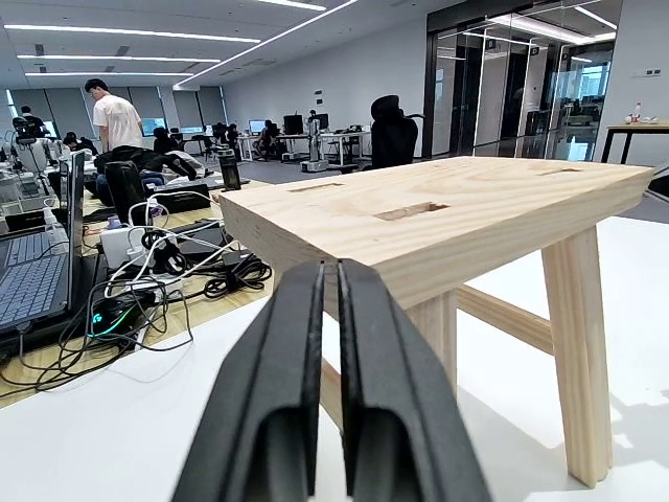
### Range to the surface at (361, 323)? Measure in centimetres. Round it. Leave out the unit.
7

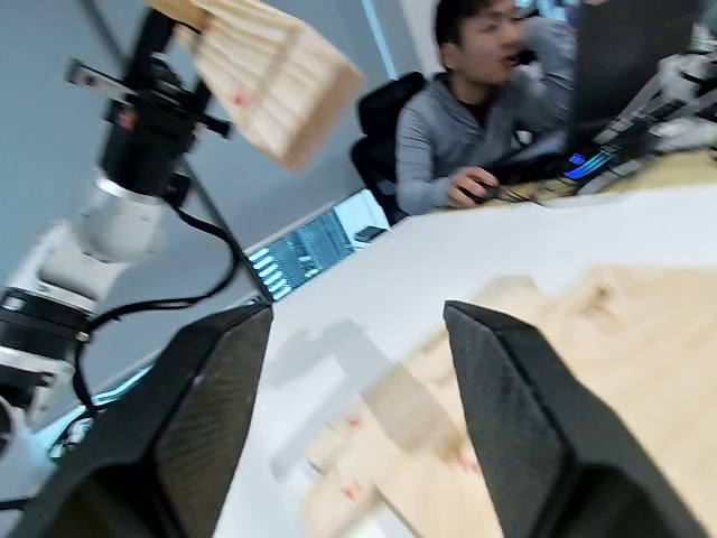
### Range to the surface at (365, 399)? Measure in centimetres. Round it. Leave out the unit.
27

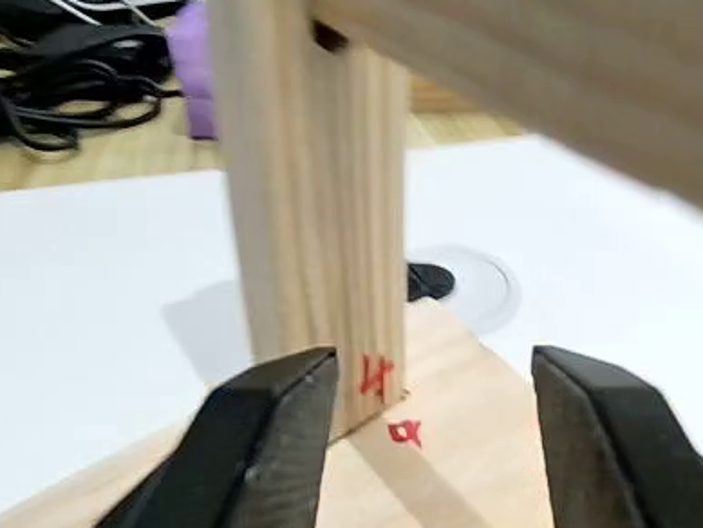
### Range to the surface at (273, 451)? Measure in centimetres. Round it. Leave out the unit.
7

